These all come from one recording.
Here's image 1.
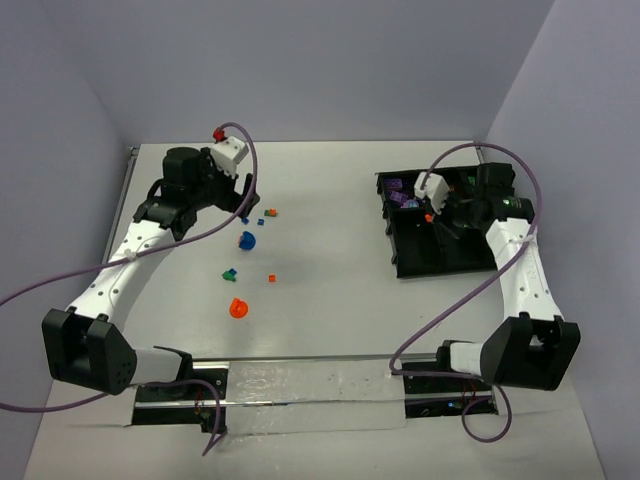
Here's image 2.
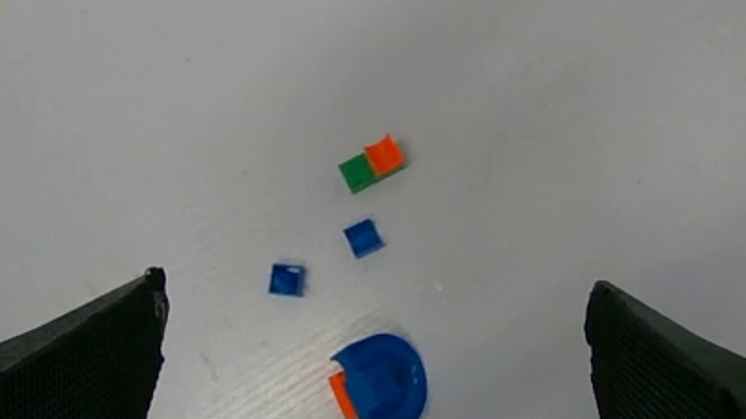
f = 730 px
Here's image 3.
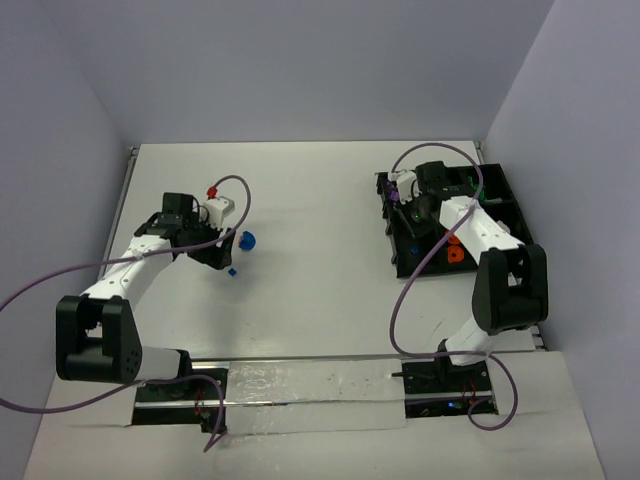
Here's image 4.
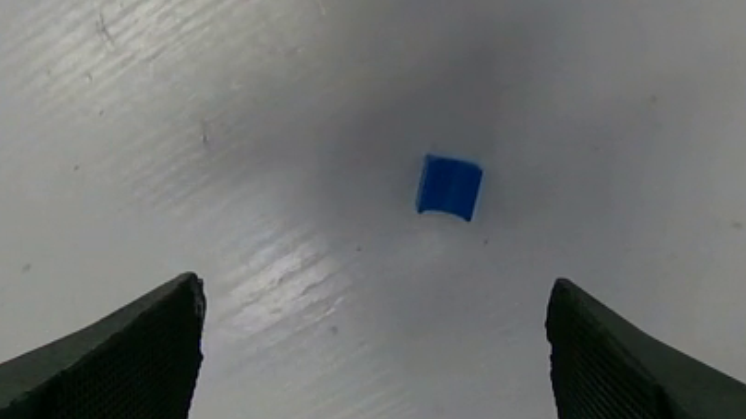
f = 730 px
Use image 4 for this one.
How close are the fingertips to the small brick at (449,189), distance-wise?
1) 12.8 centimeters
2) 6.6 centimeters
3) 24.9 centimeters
2
